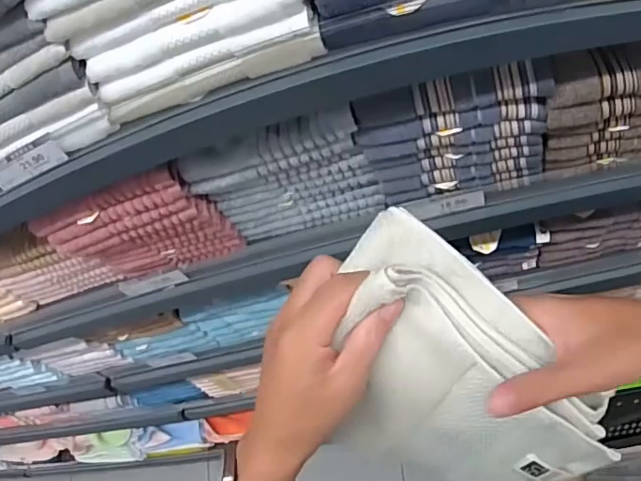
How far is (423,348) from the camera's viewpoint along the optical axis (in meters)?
0.340

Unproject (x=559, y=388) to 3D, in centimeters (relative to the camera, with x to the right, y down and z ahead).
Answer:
(12.8, 7.8, 28.1)

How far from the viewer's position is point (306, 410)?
336 millimetres

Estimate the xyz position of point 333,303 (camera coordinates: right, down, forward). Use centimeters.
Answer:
(0.8, 3.7, 33.9)

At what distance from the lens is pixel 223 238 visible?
2.368 ft

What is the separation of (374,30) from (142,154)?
0.254 m

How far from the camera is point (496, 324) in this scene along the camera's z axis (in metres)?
0.322

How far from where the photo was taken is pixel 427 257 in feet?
1.131

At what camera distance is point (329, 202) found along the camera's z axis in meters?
0.685

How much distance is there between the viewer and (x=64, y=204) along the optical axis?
60.0 centimetres

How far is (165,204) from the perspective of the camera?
61.1cm

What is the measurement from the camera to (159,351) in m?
1.017

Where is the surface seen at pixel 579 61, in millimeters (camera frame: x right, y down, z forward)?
(239, -177, 487)

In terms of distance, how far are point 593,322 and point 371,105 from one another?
319mm
